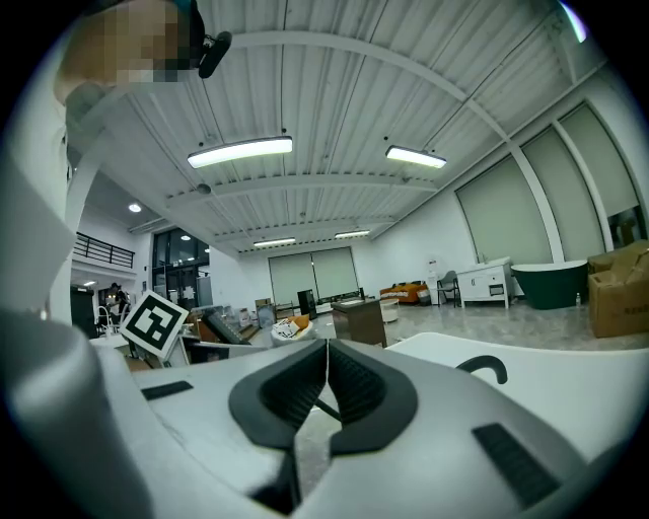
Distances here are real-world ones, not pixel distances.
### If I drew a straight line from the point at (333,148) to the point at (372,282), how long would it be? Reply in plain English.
They're about 5.31 m apart.

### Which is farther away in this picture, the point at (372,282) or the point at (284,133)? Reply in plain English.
The point at (372,282) is the more distant one.

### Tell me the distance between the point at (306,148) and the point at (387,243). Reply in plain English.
That's roughly 4.61 m.

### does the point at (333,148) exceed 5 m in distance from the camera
no

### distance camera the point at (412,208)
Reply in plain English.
It's 3.95 m away.

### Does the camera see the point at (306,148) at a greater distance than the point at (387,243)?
no

